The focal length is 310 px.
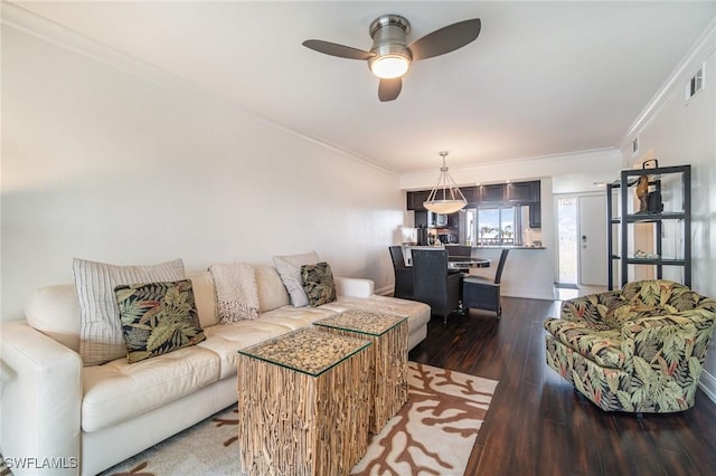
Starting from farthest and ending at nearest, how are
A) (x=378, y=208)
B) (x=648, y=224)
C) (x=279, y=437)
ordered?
(x=378, y=208) > (x=648, y=224) > (x=279, y=437)

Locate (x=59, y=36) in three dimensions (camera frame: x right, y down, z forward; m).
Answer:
(-2.00, -1.35, 2.10)

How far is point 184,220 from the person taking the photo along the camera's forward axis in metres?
2.82

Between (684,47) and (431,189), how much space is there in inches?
180

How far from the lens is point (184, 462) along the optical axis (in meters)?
1.66

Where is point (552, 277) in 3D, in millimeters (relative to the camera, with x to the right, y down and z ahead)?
(3487, 713, 5625)

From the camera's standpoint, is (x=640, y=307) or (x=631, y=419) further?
(x=640, y=307)

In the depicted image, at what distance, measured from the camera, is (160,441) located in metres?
1.79

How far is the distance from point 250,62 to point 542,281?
5.75 m

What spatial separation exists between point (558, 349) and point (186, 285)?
2.84 m

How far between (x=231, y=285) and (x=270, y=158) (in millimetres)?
1666

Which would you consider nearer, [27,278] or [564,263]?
[27,278]

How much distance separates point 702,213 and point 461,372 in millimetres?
2265

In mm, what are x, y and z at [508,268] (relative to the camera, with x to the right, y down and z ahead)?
(2902, 593, 6039)

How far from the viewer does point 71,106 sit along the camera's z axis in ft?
7.19

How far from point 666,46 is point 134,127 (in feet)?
13.4

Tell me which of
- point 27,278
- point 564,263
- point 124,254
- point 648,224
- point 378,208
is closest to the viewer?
point 27,278

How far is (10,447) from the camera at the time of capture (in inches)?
59.9

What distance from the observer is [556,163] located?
539cm

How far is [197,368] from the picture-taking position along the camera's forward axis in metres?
1.85

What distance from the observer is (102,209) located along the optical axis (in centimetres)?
232

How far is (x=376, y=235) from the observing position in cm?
597

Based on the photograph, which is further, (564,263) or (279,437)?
(564,263)
